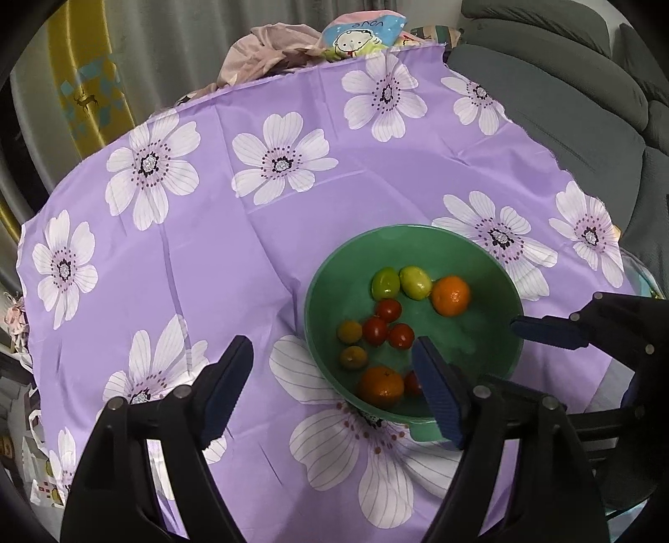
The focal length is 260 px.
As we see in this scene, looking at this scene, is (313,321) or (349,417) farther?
(313,321)

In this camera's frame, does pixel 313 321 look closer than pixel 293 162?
Yes

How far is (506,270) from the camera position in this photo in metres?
0.322

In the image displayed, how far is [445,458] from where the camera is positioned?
16.5 cm

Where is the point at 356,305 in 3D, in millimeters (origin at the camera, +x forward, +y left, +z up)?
(299, -25, -38)

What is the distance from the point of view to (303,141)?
21.50 inches

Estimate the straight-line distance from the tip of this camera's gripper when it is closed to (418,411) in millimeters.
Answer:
142

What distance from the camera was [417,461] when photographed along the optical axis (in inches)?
6.89

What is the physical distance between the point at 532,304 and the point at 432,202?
24.7 cm

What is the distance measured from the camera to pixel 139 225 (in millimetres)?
417

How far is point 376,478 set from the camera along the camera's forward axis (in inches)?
6.73

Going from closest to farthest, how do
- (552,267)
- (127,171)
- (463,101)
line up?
(552,267)
(127,171)
(463,101)

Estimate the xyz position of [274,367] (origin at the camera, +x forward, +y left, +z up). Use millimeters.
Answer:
(248, 63, -98)

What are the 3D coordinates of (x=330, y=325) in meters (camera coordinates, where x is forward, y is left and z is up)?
(0.272, 0.005, -0.056)

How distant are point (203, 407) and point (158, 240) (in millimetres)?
483

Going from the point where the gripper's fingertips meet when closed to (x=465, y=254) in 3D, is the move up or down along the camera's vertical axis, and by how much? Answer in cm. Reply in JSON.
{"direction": "up", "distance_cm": 5.5}

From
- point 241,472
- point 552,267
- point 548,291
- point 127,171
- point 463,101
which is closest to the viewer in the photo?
point 241,472

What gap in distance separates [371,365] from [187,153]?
0.520 metres

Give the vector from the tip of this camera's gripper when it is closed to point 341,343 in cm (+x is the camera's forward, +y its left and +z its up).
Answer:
(13.9, -0.6, -4.1)

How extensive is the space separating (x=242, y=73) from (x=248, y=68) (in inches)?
0.73

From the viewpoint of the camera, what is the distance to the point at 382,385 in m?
0.211

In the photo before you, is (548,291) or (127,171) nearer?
(548,291)

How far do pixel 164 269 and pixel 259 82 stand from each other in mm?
415

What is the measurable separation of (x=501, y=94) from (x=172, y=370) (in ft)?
2.964

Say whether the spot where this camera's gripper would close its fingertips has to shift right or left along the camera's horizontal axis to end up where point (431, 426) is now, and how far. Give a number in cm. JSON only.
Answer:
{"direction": "right", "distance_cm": 6.7}

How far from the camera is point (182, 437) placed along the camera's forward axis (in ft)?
0.160

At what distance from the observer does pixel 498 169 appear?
48.2 cm
